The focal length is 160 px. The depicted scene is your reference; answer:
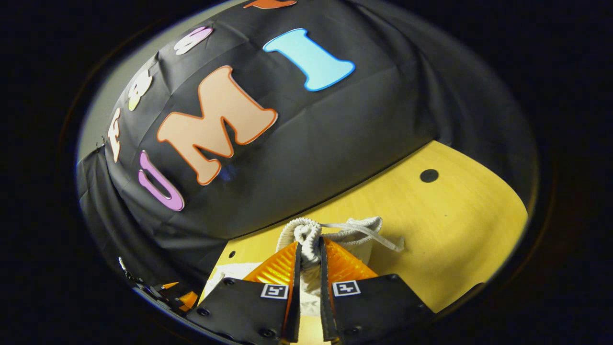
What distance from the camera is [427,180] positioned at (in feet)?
1.063

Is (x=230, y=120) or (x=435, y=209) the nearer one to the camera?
(x=435, y=209)

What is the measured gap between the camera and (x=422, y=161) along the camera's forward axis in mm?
398

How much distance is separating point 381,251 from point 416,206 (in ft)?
0.477

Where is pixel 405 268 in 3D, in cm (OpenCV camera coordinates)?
(17.7, 18.6, 18.7)

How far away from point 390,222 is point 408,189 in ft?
0.414

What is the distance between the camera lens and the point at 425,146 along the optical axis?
0.439 m

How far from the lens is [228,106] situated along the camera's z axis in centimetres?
39.9

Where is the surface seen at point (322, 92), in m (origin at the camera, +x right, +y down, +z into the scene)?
(0.044, -0.281, 0.396)

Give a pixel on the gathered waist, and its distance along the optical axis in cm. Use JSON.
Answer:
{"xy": [306, 235], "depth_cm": 14.0}

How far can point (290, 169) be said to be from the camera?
1.642ft

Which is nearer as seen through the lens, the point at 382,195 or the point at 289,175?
the point at 382,195

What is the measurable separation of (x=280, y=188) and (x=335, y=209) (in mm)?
200

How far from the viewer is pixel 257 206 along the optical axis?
1.761 ft

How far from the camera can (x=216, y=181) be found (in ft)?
1.554

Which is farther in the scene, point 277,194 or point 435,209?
point 277,194

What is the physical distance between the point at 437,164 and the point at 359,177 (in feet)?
0.898

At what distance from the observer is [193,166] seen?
436 millimetres
